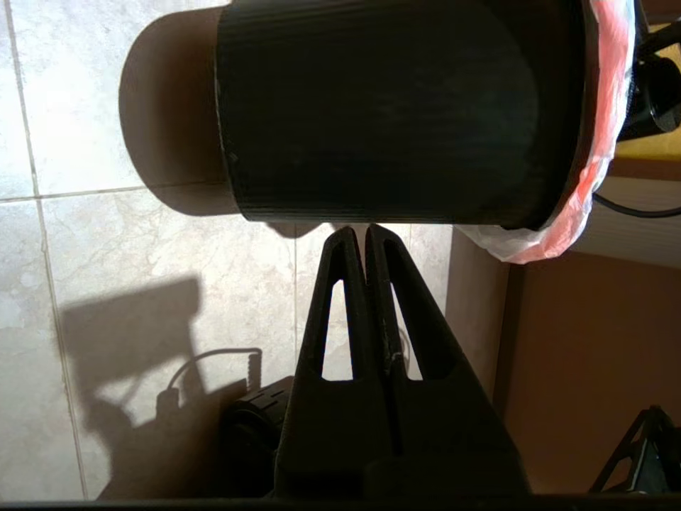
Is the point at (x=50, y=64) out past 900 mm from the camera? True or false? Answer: false
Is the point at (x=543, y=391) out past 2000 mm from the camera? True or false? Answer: false
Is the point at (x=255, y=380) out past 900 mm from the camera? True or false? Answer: false
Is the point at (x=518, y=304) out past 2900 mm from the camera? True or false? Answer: false
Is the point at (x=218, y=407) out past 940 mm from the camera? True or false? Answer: false
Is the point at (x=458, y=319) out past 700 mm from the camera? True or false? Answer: true
